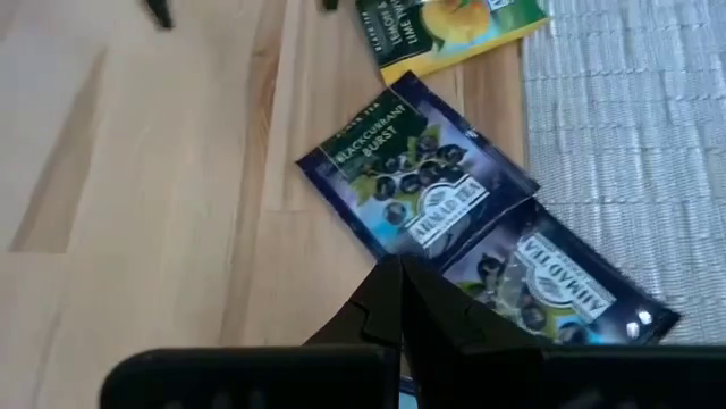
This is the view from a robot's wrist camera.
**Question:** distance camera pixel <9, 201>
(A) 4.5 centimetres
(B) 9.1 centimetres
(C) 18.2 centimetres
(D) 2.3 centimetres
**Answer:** C

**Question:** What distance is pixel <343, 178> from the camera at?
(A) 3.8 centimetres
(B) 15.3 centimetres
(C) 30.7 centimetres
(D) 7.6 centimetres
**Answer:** B

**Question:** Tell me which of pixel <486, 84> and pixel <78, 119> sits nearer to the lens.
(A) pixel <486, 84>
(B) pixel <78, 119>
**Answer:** A

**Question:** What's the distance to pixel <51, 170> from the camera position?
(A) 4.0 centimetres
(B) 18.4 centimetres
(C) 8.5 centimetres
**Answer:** B

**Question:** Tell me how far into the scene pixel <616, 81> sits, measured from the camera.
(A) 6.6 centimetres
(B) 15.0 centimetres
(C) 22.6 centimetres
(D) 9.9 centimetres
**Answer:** B

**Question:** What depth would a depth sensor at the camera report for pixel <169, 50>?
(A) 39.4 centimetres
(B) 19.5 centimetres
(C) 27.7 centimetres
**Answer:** B

